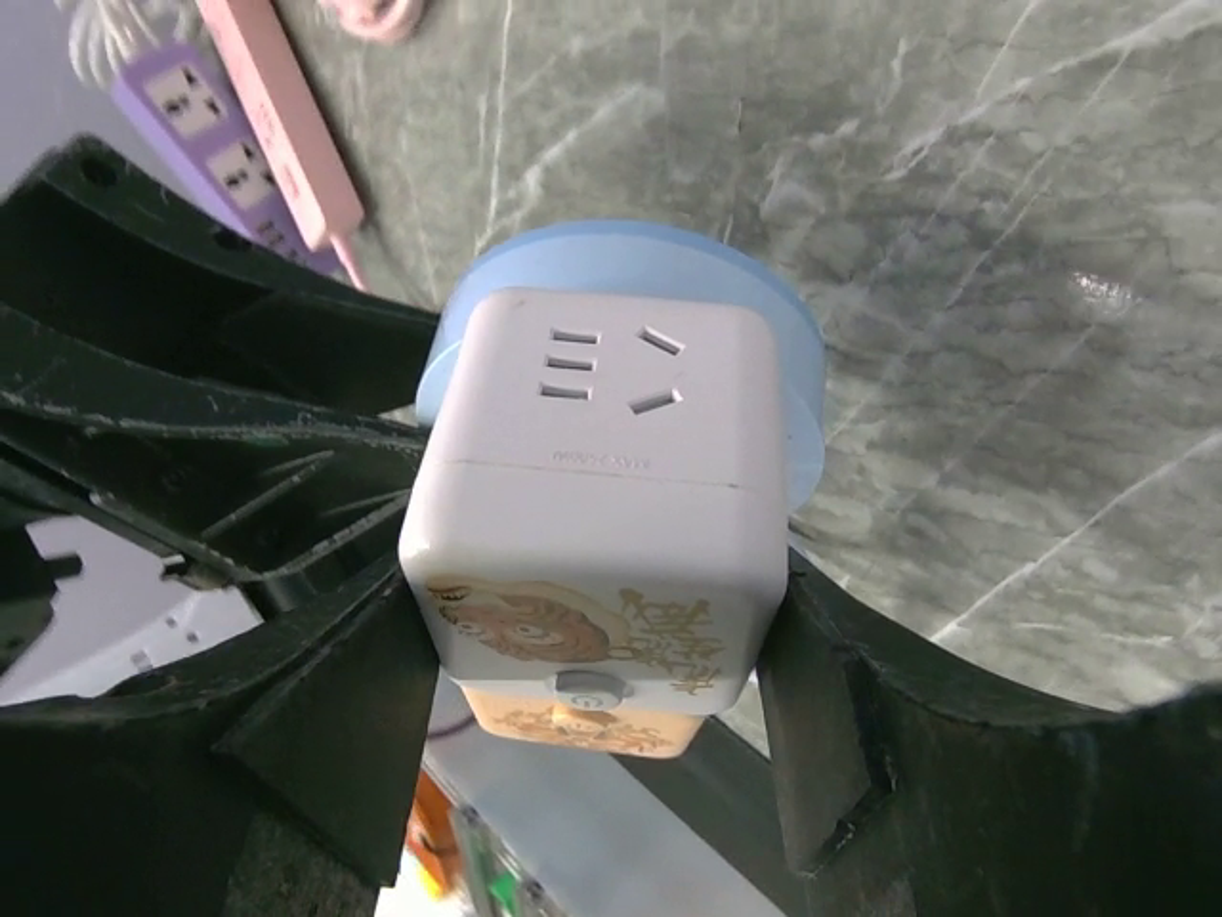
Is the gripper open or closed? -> The gripper is partly open, with its jaws on either side of the cube-shaped socket.
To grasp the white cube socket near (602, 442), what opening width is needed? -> ~5.4 cm.
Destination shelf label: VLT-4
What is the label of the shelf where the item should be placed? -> VLT-4
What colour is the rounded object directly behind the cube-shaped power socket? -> The rounded object is light blue.
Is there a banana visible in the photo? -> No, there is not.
